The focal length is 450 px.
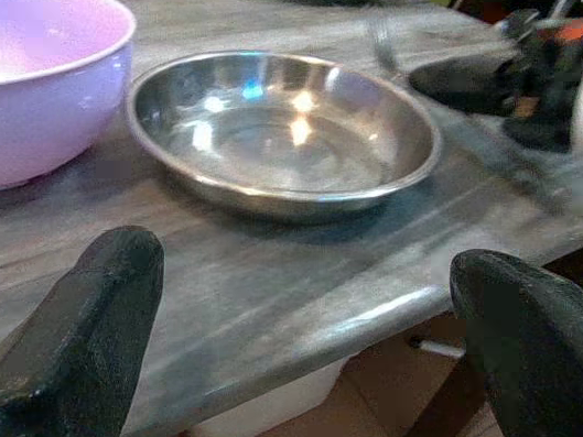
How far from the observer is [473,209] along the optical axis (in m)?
0.230

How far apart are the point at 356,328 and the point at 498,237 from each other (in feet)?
0.314

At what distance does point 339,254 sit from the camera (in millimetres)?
192

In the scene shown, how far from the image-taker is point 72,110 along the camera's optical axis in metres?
0.164

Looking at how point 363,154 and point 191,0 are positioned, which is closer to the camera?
point 363,154

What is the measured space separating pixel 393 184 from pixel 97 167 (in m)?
0.137

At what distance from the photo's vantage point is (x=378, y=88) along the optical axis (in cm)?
26.5

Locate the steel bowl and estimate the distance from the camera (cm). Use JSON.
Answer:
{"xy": [283, 132], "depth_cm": 25.7}

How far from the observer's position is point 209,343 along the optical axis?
0.489 ft

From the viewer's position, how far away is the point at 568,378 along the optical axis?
0.209ft

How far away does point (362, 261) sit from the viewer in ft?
0.626

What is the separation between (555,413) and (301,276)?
0.388ft

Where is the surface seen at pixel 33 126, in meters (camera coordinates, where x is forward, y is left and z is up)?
(0.155, 0.091, 0.033)

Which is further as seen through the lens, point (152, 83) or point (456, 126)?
point (456, 126)

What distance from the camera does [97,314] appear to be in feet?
0.211

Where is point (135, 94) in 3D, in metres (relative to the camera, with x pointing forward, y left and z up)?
(0.214, 0.075, 0.060)

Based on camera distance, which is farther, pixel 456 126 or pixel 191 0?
pixel 191 0

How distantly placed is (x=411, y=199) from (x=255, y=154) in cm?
8.5
